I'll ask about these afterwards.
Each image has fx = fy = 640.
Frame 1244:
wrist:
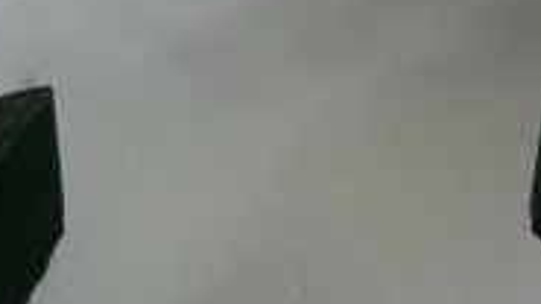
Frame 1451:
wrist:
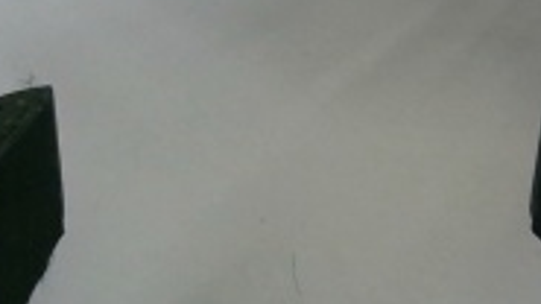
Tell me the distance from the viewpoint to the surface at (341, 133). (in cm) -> Approximately 24.4 cm
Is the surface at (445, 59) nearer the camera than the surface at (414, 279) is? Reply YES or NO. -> NO
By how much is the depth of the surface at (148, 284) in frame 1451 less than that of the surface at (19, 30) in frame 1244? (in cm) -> 5.7 cm
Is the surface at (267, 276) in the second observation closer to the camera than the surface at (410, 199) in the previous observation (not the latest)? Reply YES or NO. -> YES
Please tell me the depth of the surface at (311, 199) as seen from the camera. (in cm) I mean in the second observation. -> Approximately 21.9 cm
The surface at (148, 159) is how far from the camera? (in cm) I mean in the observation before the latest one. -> Approximately 21.2 cm
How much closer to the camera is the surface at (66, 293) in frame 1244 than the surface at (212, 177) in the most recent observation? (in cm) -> 3.9 cm
